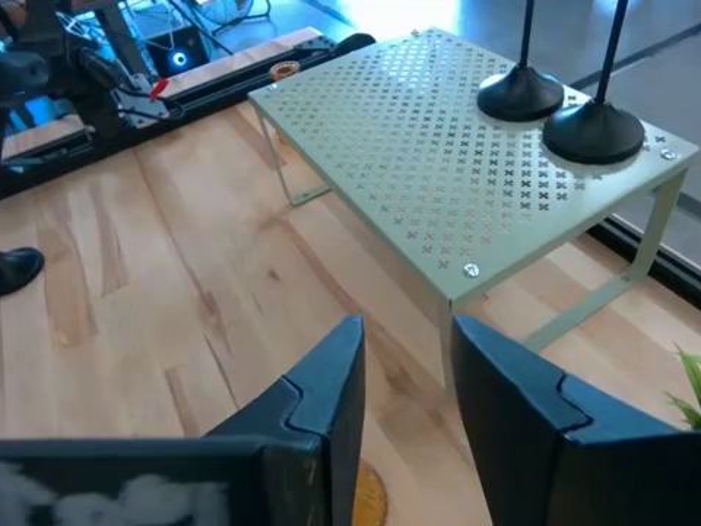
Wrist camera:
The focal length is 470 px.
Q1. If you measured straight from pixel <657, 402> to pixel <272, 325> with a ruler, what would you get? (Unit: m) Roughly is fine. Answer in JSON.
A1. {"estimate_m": 0.32}

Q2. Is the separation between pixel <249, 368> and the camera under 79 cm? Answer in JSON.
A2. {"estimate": true}

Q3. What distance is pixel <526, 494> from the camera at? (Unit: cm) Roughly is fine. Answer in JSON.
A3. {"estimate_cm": 7}

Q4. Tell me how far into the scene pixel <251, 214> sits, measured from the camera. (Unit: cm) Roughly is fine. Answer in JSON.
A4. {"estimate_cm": 55}

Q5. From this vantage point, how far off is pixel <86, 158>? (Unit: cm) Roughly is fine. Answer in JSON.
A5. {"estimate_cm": 69}

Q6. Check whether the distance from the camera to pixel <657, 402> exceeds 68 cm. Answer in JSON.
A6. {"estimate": false}

